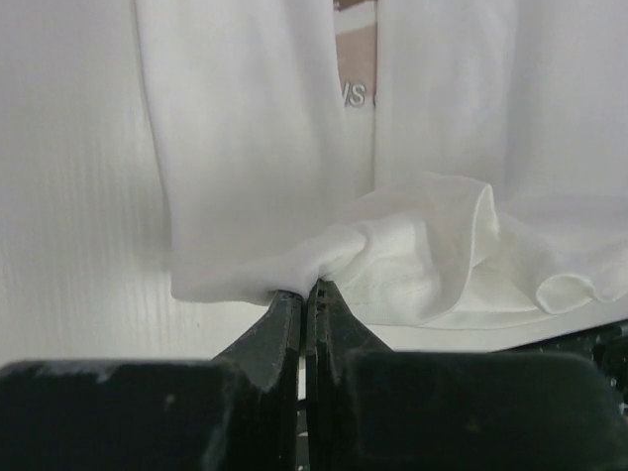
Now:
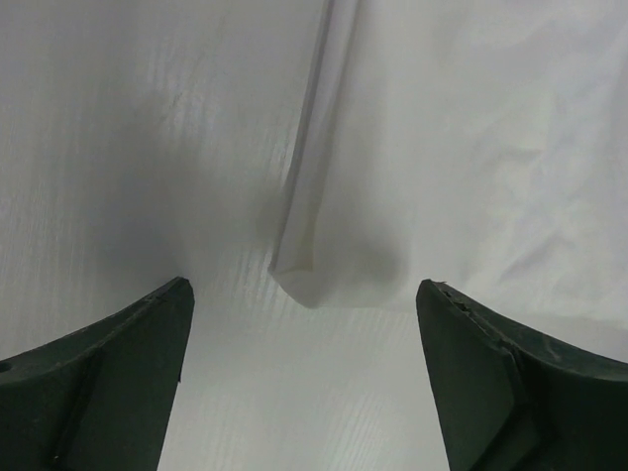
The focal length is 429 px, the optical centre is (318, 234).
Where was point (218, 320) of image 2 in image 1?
[80, 129]
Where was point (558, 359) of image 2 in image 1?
on the gripper
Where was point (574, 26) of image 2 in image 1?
out of view
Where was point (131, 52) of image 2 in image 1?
out of view
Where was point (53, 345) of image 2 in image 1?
on the gripper
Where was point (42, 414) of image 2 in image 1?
on the gripper
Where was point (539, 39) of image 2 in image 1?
out of view
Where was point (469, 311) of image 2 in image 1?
on the gripper
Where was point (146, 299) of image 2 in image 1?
on the gripper
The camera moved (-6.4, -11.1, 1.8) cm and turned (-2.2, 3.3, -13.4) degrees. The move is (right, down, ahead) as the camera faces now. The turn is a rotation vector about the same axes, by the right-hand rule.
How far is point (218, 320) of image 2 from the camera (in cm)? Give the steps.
Match in image 1: (80, 129)
Lens distortion: small
Corrected for the turn = (80, 129) rotated by (2.2, -3.3, 13.4) degrees = (78, 50)
Parallax in y = 50 − 320 = -270 px
Pixels from centre = 50 − 234 = -184 px
Depth = (focal length × move down − pixels from centre × move ahead) ÷ parallax = (429 × (-11.1) − (-184) × 1.8) ÷ (-270) = (-4761.9 − (-331.2)) ÷ (-270) = -4430.7 ÷ (-270) = 16.4 cm
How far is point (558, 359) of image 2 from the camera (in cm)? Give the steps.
Match in image 1: it moves with the camera, so can't triangulate
Depth by eye ≈ 7.5 cm
